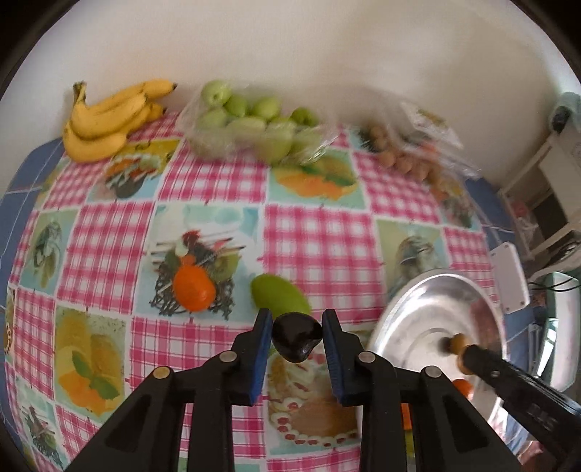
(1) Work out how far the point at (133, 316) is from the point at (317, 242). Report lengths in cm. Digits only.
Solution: 19.7
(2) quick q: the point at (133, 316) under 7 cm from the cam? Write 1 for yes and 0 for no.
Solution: 0
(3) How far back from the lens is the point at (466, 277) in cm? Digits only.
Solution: 20.9
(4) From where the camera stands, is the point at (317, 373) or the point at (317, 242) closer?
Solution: point at (317, 373)
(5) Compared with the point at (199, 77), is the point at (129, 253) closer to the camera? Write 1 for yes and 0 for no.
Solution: 1
